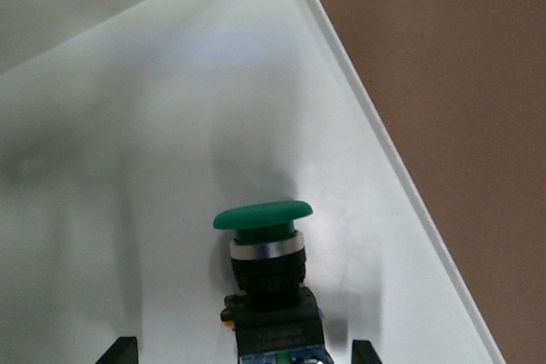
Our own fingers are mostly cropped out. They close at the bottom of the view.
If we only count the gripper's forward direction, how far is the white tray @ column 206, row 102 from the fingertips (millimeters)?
Approx. 14 mm.
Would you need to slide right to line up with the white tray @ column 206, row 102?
No.
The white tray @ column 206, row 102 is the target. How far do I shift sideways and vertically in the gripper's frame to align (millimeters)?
Left by 19 mm / up by 111 mm.
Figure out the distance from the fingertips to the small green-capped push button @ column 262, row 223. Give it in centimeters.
Approx. 6.4 cm.
